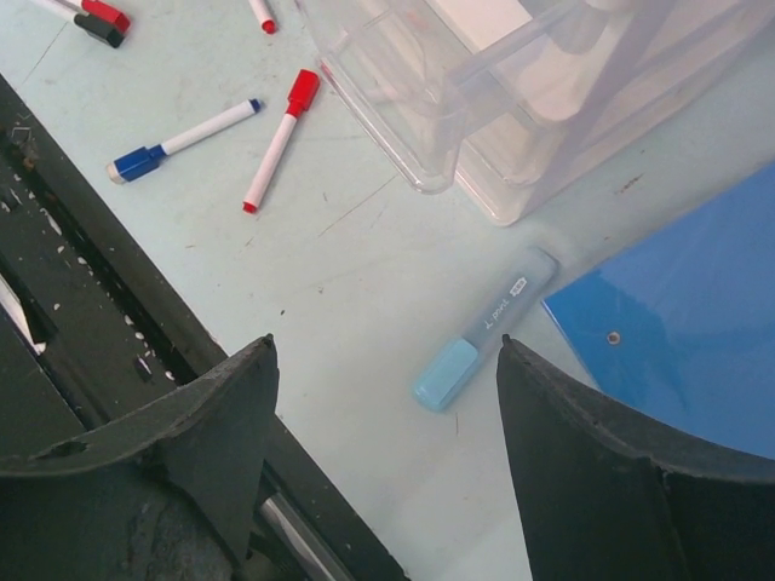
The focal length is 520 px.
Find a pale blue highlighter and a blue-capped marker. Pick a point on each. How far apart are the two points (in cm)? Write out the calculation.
Pale blue highlighter: at (453, 368), depth ≈ 30.5 cm
Blue-capped marker: at (139, 162), depth ≈ 34.6 cm
Difference across the image ≈ 24.2 cm
Depth difference = 34.6 − 30.5 = 4.1 cm
Straight-line distance = √(difference across the image² + depth difference²) = √(24.2² + 4.1²) = 24.5 cm
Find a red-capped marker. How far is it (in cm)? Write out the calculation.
Position in the image: (306, 84)
Opposite edges: (244, 209), (313, 72)
Span in the image = √((313 − 244)² + (209 − 72)²) = 153 px
True span ≈ 10.5 cm
Distance from the camera = focal length × true span / span in the image = 520 × 10.5 / 153 = 35.7 cm
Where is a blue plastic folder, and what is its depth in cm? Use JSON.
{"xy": [732, 323], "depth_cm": 30.5}
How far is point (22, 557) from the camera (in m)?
0.05
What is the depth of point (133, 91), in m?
0.37
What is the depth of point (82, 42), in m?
0.38
